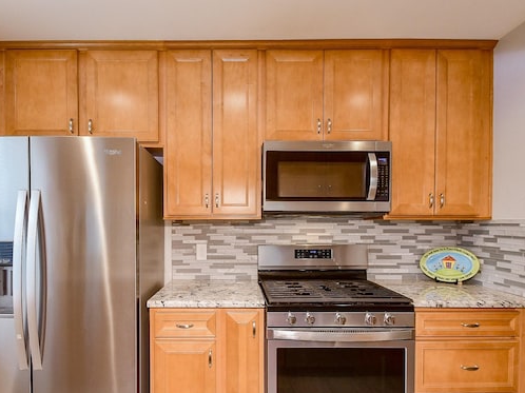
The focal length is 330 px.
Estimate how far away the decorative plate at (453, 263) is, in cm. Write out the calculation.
Edge pixels: (419, 261), (480, 268)
Real size ≈ 42.4 cm
Apparent size = √((480 - 419)² + (268 - 261)²) = 61 px
Distance from the camera = focal length · real size / apparent size = 330 · 42.4 / 61 = 229.4 cm
